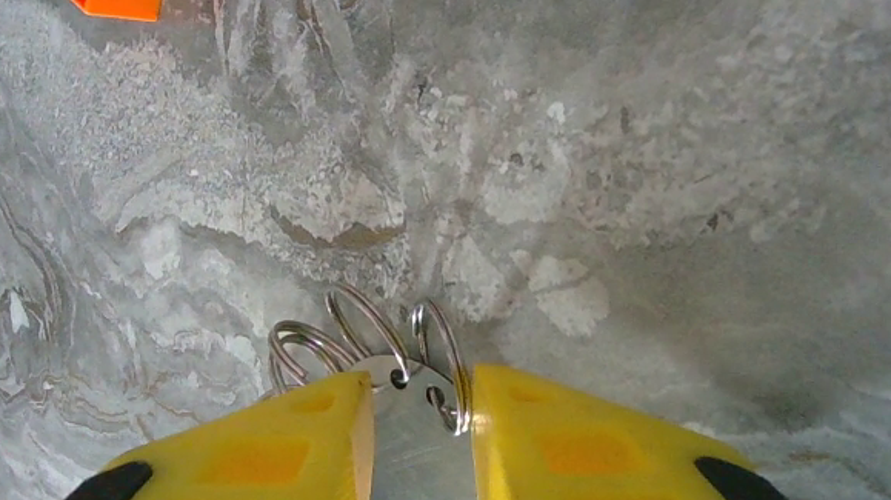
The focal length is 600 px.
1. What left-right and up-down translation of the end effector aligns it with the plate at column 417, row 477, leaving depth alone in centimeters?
Slide 0.1 cm to the left and 3.1 cm down.
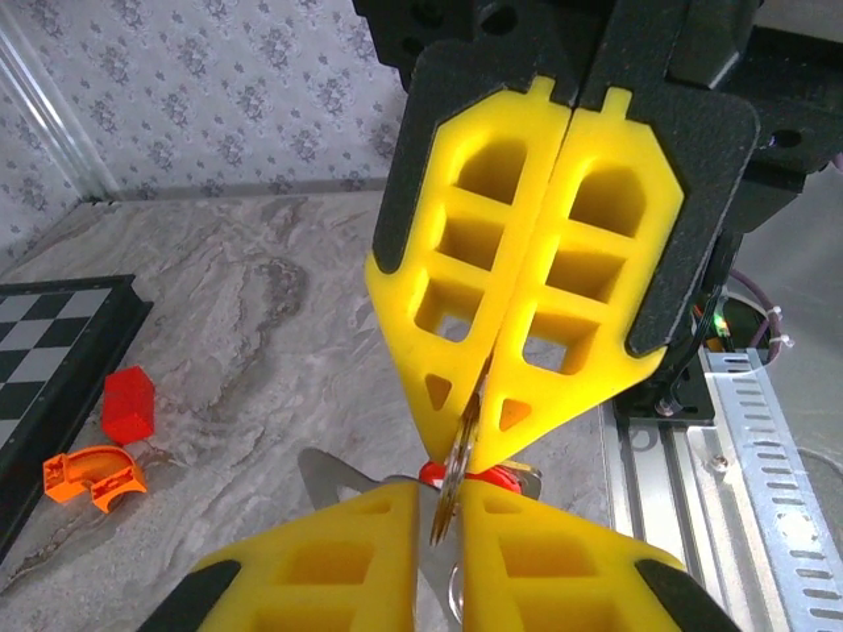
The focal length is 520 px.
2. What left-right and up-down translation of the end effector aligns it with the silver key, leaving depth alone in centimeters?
Slide 0.3 cm to the right and 1.1 cm up.
